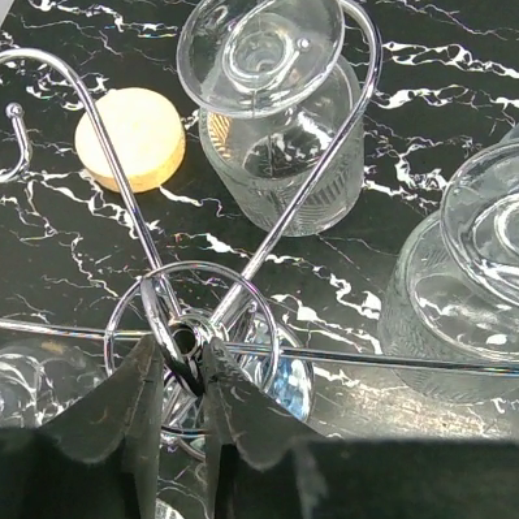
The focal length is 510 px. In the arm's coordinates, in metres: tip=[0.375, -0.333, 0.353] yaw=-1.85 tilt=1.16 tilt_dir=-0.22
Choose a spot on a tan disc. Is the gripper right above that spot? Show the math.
Tan disc: at (142, 121)
Going straight down, the gripper lands at: (184, 351)
Error right in the image ≈ -0.084 m
Error up in the image ≈ 0.278 m
Image right, in the arm's axes = (cos(yaw), sin(yaw)) = (cos(-1.85), sin(-1.85)) = (-0.276, -0.961)
Image up, in the arm's axes = (-sin(yaw), cos(yaw)) = (0.961, -0.276)
Move = error right × image right + error up × image up = -0.084 × (-0.276, -0.961) + 0.278 × (0.961, -0.276) = (0.290, 0.004) m
Goal = tip + move = (0.375, -0.333) + (0.290, 0.004) = (0.665, -0.329) m
Length of the move = √(0.290² + 0.004²) = 0.290 m
Lined up (within 0.02 m)? 0.290 ≥ 0.02, so no
